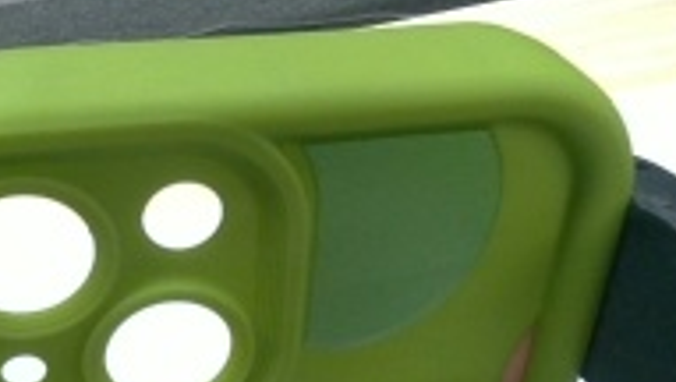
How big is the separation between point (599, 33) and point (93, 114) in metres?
0.359

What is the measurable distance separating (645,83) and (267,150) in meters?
0.328

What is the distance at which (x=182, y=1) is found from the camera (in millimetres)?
1501

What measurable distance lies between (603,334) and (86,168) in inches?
2.45

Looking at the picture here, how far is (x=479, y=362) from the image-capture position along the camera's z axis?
0.093 m

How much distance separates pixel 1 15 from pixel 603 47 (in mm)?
1337

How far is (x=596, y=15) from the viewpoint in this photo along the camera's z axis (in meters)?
0.400

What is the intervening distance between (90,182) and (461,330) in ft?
0.147

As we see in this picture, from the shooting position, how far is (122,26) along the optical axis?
1.432 meters

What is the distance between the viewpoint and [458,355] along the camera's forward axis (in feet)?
0.302

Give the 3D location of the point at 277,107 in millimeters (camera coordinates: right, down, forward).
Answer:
(-6, -8, 71)

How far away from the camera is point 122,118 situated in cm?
6.7

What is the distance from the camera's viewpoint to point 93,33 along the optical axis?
1408 mm

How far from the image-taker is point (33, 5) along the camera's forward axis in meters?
1.457

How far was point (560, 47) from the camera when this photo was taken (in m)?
0.379

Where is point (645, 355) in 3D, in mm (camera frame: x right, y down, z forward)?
(32, 17, 91)

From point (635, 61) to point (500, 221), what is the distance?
1.044 feet

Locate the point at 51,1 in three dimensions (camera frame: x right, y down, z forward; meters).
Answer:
(-0.579, -0.385, 1.468)
